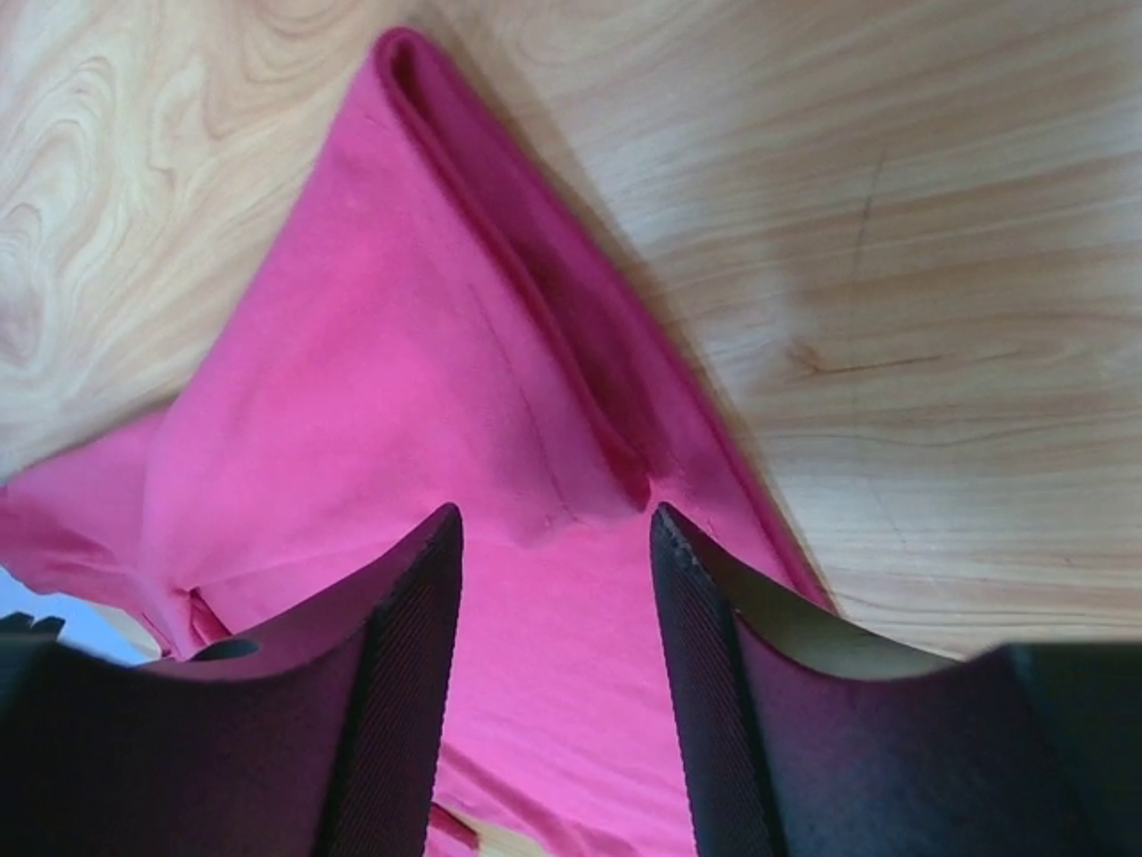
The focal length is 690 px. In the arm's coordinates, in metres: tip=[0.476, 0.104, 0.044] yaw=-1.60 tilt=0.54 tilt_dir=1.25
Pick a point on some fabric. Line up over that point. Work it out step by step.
Fabric: at (434, 343)
Where the gripper would land: (575, 498)
Error right in the image ≈ -0.040 m
Error up in the image ≈ 0.024 m
Image right, in the arm's axes = (cos(yaw), sin(yaw)) = (cos(-1.60), sin(-1.60)) = (-0.029, -1.000)
Image up, in the arm's axes = (-sin(yaw), cos(yaw)) = (1.000, -0.029)
Move = error right · image right + error up · image up = -0.040 · (-0.029, -1.000) + 0.024 · (1.000, -0.029) = (0.025, 0.039) m
New position = tip + move = (0.476, 0.104) + (0.025, 0.039) = (0.501, 0.143) m
Distance to move = √(0.025² + 0.039²) = 0.046 m
Lined up before moving (within 0.02 m)? 0.046 ≥ 0.02, so no
